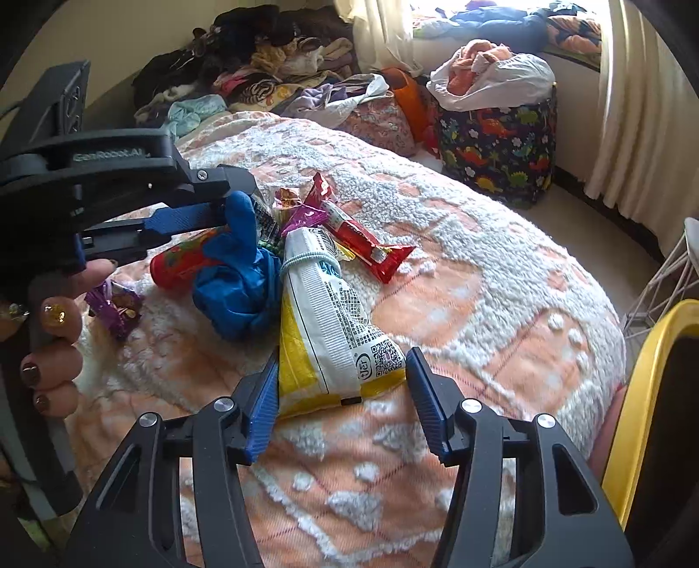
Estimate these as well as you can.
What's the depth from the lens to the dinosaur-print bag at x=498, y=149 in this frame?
74.2 centimeters
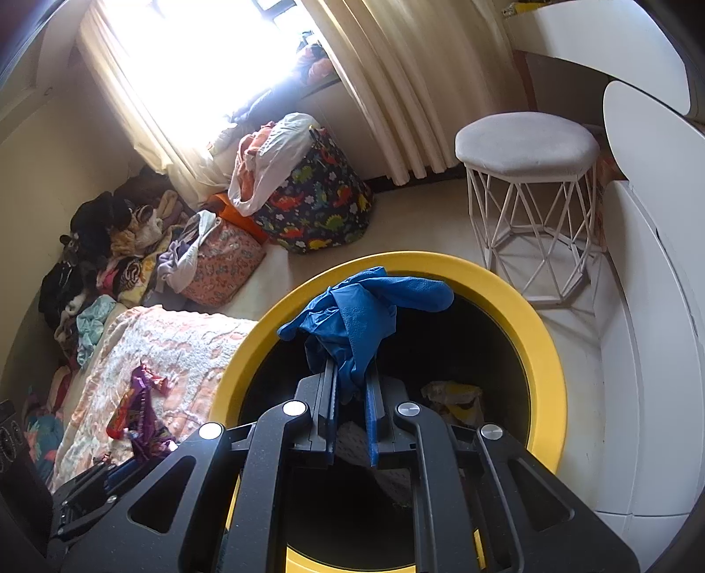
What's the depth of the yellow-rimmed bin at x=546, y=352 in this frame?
12.2 centimeters
